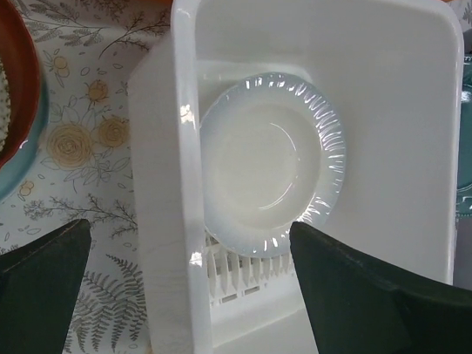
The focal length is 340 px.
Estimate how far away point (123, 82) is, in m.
0.321
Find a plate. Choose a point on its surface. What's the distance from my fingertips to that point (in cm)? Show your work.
Where the fingertips would meet: pixel (189, 228), depth: about 14.9 cm
Plate: pixel (273, 148), depth: about 36.6 cm
Ahead = object depth - fingertip depth = 36.6 - 14.9 = 21.7 cm
Right of the fingertips: about 8.8 cm
Down from the fingertips: about -5.9 cm
Distance = sqrt(ahead^2 + right^2 + down^2) = sqrt(21.7^2 + 8.8^2 + (-5.9)^2) = 24.1 cm
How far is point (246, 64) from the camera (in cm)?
34.9
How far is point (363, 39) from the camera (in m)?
0.297
